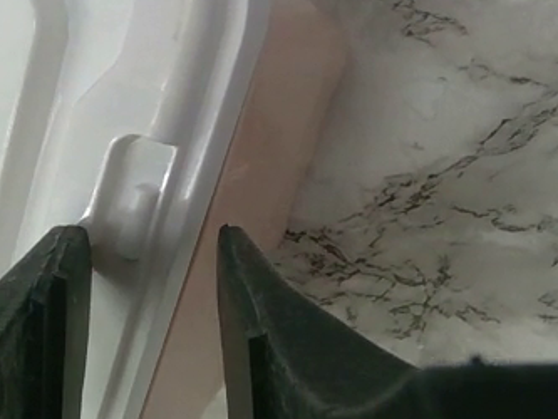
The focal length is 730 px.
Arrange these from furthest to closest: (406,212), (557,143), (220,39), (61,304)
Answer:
(406,212), (557,143), (220,39), (61,304)

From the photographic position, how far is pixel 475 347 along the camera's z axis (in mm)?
282

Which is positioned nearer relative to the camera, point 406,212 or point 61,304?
point 61,304

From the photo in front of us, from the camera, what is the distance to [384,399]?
3.9 centimetres

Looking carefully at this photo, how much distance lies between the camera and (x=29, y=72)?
0.474 ft

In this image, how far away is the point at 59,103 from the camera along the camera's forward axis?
0.485ft

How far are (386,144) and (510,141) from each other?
0.04 m

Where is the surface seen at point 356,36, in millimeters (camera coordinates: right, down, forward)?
(28, -66, 277)

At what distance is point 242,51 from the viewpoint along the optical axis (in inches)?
5.49

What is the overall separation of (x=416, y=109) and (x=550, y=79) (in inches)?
1.78

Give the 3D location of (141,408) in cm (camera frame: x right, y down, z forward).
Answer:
(-3.1, 4.3, 16.1)

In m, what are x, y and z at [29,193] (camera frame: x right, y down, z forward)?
(-0.054, -0.003, 0.153)

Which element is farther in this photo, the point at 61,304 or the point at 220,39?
the point at 220,39

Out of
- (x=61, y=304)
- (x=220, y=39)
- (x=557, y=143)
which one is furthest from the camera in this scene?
(x=557, y=143)

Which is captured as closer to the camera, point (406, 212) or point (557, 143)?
point (557, 143)

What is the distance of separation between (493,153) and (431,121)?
0.94 inches

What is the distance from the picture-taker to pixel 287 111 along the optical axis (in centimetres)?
27.4

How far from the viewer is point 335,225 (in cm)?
29.5

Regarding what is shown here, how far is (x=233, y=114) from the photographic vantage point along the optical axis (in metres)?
0.14

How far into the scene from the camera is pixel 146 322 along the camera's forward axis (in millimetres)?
149

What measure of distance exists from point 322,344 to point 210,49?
7.2cm

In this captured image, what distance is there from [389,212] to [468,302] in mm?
43

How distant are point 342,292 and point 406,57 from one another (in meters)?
0.10
